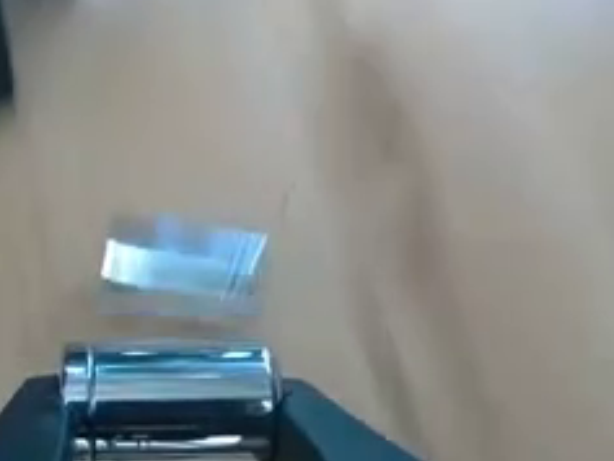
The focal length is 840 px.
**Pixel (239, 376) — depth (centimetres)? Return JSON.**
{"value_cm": 10.1}

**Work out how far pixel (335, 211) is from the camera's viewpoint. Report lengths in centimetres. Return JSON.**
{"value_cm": 16.7}

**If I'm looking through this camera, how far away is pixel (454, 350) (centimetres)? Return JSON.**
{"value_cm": 15.8}

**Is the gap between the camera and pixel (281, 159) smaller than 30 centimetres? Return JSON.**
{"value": true}

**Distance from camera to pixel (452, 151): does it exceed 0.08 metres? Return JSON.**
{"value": true}

